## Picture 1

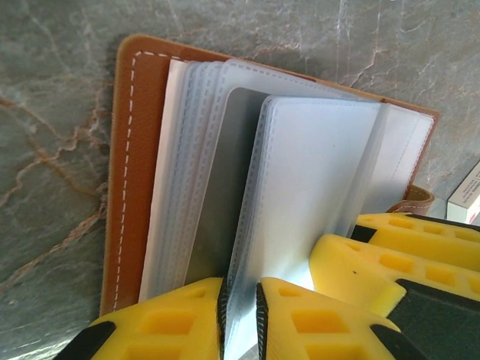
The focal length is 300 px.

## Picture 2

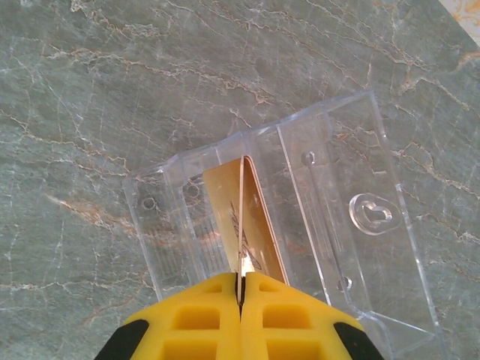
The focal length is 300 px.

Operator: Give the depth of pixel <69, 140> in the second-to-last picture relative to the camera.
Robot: around 6.4 centimeters
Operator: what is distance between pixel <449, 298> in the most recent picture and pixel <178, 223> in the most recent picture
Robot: around 23.1 centimeters
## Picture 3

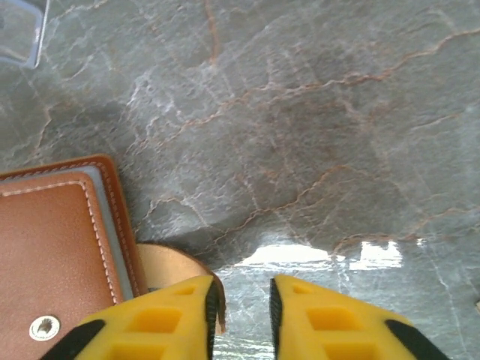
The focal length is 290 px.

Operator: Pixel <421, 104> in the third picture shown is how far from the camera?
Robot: around 8.7 centimeters
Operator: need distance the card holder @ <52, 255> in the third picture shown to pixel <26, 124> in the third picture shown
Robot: around 6.4 centimeters
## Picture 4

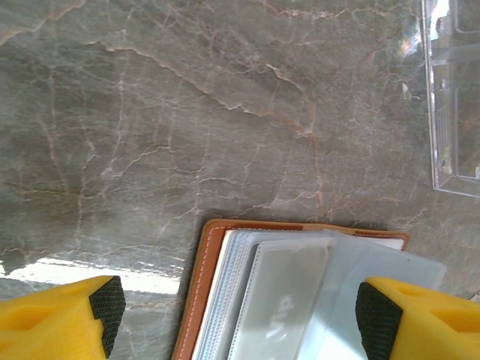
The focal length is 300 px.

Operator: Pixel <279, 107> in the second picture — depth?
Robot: around 20.8 centimeters
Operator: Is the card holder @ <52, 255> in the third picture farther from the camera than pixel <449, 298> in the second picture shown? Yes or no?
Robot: no
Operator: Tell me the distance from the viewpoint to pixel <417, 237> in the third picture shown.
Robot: around 9.8 centimeters
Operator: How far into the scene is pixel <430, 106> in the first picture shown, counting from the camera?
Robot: around 15.7 centimeters
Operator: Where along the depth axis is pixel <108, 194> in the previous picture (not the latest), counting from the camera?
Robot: around 10.2 centimeters
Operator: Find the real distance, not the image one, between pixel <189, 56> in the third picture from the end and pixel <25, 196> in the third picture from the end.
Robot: around 12.9 centimeters
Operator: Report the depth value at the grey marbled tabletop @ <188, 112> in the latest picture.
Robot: around 11.6 centimeters
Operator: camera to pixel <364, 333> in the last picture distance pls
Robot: around 9.0 centimeters
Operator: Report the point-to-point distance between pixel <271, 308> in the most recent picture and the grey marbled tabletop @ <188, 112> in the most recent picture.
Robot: around 10.9 centimeters
